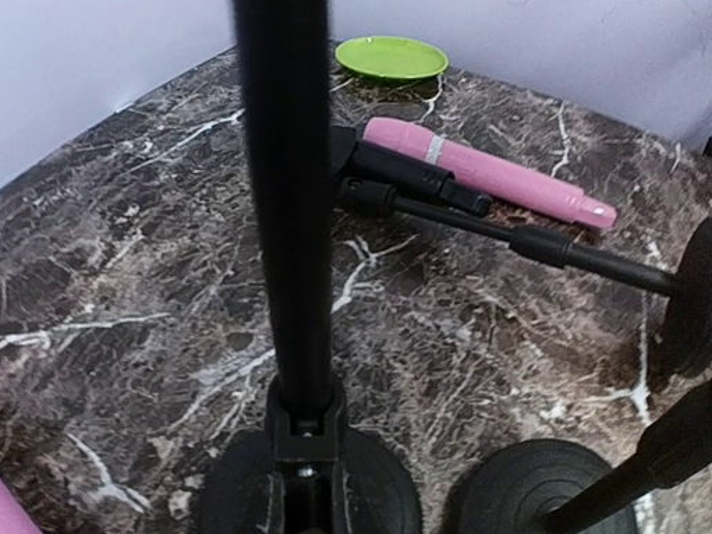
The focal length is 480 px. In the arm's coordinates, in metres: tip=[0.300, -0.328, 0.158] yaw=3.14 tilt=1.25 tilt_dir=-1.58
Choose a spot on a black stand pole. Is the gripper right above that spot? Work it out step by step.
Black stand pole: pixel (307, 495)
Spot straight below the gripper: (309, 496)
Offset right in the image ≈ 0.000 m
Offset up in the image ≈ 0.000 m
Image right, in the arm's axes = (cos(yaw), sin(yaw)) = (cos(3.14), sin(3.14)) = (-1.000, 0.002)
Image up, in the arm's axes = (-sin(yaw), cos(yaw)) = (-0.002, -1.000)
Move = offset right × image right + offset up × image up = 0.000 × (-1.000, 0.002) + 0.000 × (-0.002, -1.000) = (0.000, 0.000) m
Goal = tip + move = (0.300, -0.328) + (0.000, 0.000) = (0.300, -0.328) m
Length of the move = √(0.000² + 0.000²) = 0.000 m
Lined up (within 0.02 m)? 0.000 < 0.02, so yes
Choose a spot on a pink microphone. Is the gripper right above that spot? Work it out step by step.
Pink microphone: pixel (509, 181)
Spot straight below the gripper: (309, 496)
Offset right in the image ≈ 0.178 m
Offset up in the image ≈ 0.277 m
Image right, in the arm's axes = (cos(yaw), sin(yaw)) = (cos(3.14), sin(3.14)) = (-1.000, 0.002)
Image up, in the arm's axes = (-sin(yaw), cos(yaw)) = (-0.002, -1.000)
Move = offset right × image right + offset up × image up = 0.178 × (-1.000, 0.002) + 0.277 × (-0.002, -1.000) = (-0.179, -0.277) m
Goal = tip + move = (0.300, -0.328) + (-0.179, -0.277) = (0.121, -0.605) m
Length of the move = √((-0.179)² + (-0.277)²) = 0.330 m
Lined up (within 0.02 m)? 0.330 ≥ 0.02, so no
